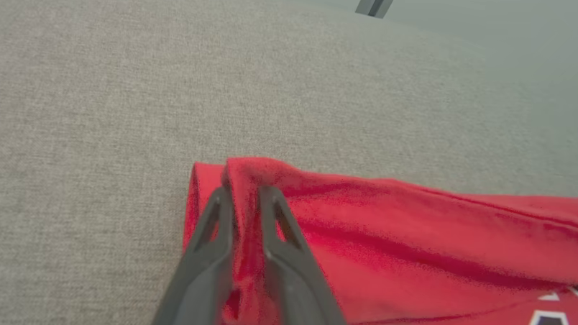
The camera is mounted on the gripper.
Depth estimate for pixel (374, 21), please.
Approx. 361 millimeters
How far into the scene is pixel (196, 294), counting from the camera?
Approx. 66 millimeters
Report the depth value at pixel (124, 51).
Approx. 205 millimeters
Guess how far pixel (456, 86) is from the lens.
Approx. 298 millimeters
